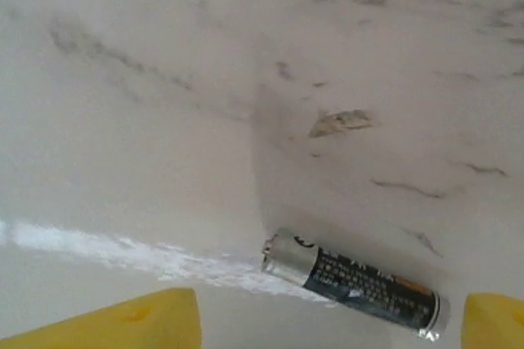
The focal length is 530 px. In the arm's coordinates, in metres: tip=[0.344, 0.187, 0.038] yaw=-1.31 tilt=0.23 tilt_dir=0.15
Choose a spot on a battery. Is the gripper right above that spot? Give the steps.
Battery: at (377, 293)
Going straight down, the gripper lands at: (330, 266)
Error right in the picture ≈ 0.011 m
Error up in the picture ≈ -0.006 m
Picture right, in the arm's axes = (cos(yaw), sin(yaw)) = (cos(-1.31), sin(-1.31)) = (0.258, -0.966)
Picture up, in the arm's axes = (-sin(yaw), cos(yaw)) = (0.966, 0.258)
Move = error right × picture right + error up × picture up = 0.011 × (0.258, -0.966) + (-0.006) × (0.966, 0.258) = (-0.003, -0.012) m
New position = tip + move = (0.344, 0.187) + (-0.003, -0.012) = (0.341, 0.175) m
Distance to move = √((-0.003)² + (-0.012)²) = 0.012 m
Lined up (within 0.02 m)? 0.012 < 0.02, so yes
